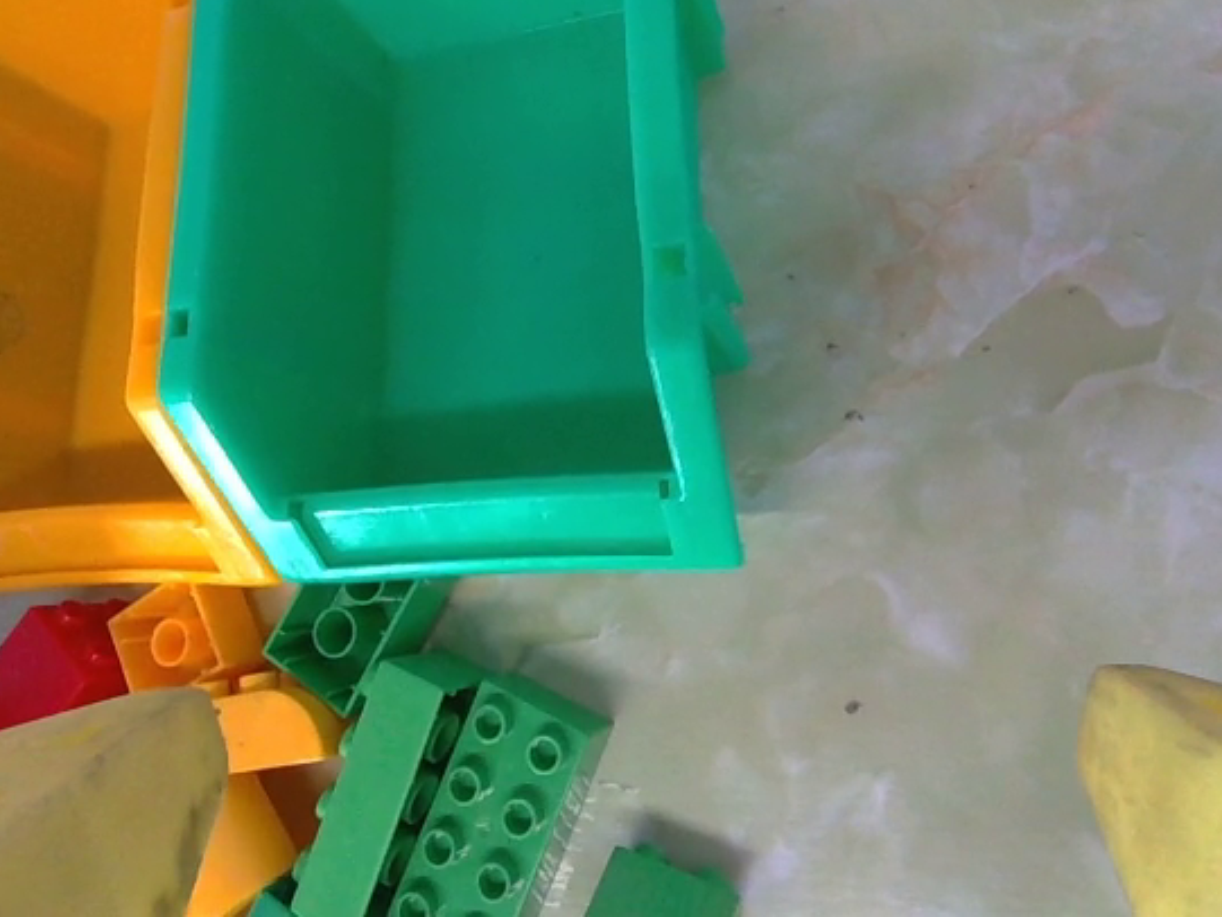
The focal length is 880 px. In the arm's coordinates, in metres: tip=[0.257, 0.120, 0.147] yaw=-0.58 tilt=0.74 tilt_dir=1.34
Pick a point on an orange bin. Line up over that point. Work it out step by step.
Orange bin: pixel (46, 41)
Going straight down, the gripper lands at: (815, 649)
Error right in the picture ≈ -0.221 m
Error up in the picture ≈ 0.189 m
Picture right, in the arm's axes = (cos(yaw), sin(yaw)) = (cos(-0.58), sin(-0.58)) = (0.836, -0.548)
Picture up, in the arm's axes = (-sin(yaw), cos(yaw)) = (0.548, 0.836)
Move = error right · picture right + error up · picture up = -0.221 · (0.836, -0.548) + 0.189 · (0.548, 0.836) = (-0.081, 0.279) m
Target = tip + move = (0.257, 0.120) + (-0.081, 0.279) = (0.176, 0.399) m
Distance to move = √((-0.081)² + 0.279²) = 0.291 m
Lined up before moving (within 0.02 m)? 0.291 ≥ 0.02, so no
